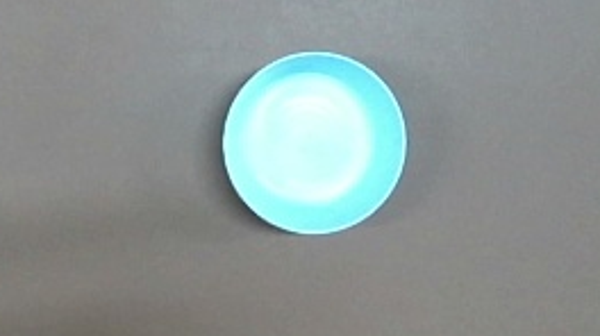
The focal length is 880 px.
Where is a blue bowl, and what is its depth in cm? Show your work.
Pixel: (312, 144)
Opposite edges: (221, 144), (407, 144)
Apparent size = 407 - 221 = 186 px
Actual size ≈ 12.7 cm
Depth = focal length * actual size / apparent size = 880 * 12.7 / 186 = 60.1 cm
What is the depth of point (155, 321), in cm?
63.5
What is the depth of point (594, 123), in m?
0.617
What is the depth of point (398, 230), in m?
0.626
